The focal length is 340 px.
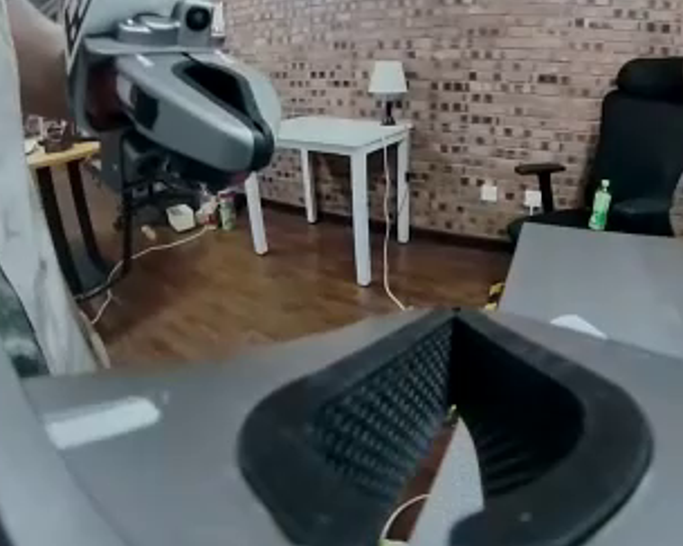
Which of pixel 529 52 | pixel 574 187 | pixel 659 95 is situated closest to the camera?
pixel 659 95

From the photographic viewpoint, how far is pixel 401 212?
2006 millimetres

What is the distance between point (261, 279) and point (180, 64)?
69.90 inches

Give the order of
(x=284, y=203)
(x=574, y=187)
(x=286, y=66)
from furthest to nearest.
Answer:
(x=284, y=203) → (x=286, y=66) → (x=574, y=187)

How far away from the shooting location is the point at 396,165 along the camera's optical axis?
1.926m

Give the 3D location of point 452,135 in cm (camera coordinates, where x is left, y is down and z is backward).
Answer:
(-58.1, -72.2, -166.1)

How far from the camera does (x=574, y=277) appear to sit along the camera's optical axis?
16.65 inches

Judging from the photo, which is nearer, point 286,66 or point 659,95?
point 659,95

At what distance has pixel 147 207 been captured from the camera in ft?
9.020

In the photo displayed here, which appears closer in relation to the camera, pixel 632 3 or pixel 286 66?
pixel 632 3

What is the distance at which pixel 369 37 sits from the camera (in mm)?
1634

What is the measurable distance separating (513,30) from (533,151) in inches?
25.61

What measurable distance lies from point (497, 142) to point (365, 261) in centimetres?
92.4

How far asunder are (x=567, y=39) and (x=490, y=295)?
132.2 centimetres

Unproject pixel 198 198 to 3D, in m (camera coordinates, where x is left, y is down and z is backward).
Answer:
(1.082, -0.492, -2.591)

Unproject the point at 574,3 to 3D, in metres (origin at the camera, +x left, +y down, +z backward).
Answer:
(-1.024, -1.192, -0.954)

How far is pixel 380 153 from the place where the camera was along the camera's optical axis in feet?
6.465

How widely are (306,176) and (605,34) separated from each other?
6.571ft

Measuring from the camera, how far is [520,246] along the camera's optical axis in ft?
1.704

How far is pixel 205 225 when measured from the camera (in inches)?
98.87

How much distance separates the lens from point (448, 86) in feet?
5.020

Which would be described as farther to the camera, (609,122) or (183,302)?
(183,302)

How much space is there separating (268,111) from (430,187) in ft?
6.052
